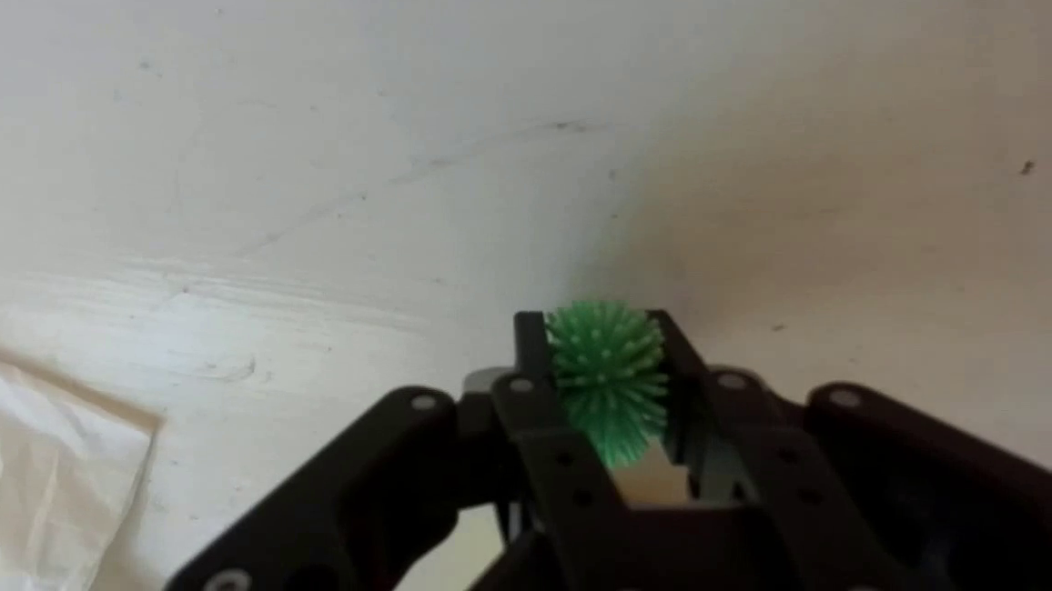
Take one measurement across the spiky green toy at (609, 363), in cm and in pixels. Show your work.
Actual size ~ 3.8 cm
Endpoints: (598, 300), (628, 464)
Size in the image = sqrt((628 - 598)**2 + (464 - 300)**2) = 167 px
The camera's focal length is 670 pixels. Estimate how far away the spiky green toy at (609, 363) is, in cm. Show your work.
Depth = focal length * actual size / size in the image = 670 * 3.8 / 167 = 15.2 cm
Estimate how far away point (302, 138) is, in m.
0.184
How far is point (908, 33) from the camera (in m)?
0.166
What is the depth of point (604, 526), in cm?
8.2
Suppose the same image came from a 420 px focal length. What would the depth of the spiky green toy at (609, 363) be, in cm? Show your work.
Depth = focal length * actual size / size in the image = 420 * 3.8 / 167 = 9.6 cm
